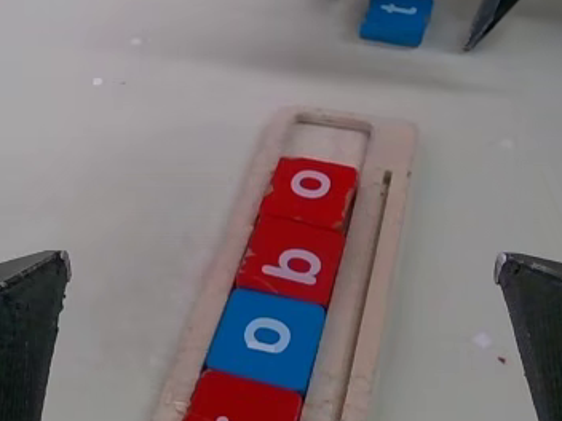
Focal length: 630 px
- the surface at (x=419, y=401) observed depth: 7.2 inches.
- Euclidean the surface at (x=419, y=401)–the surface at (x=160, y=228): 4.1 inches.
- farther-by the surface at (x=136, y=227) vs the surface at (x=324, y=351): 1.2 inches.
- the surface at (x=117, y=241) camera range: 8.6 inches.
